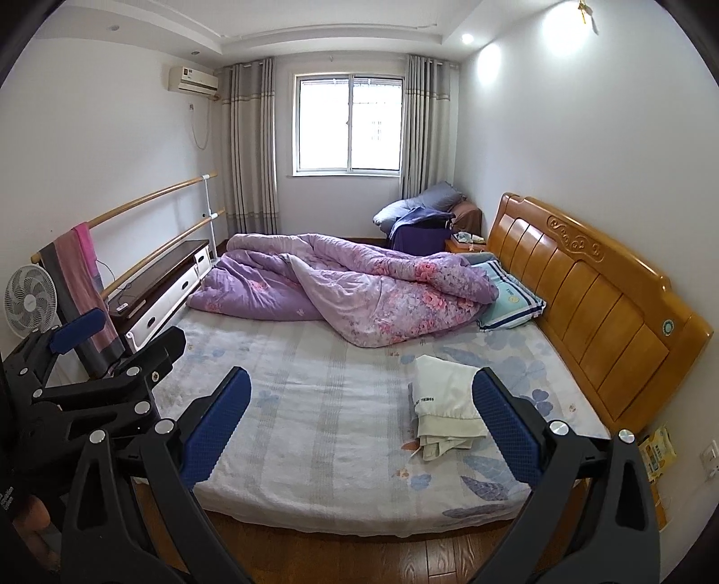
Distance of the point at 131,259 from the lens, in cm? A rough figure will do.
178 cm

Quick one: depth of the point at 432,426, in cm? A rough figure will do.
74 cm

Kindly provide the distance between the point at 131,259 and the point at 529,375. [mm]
2888 mm

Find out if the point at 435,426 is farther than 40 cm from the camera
yes

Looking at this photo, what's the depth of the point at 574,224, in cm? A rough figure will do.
105 cm

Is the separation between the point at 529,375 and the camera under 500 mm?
no

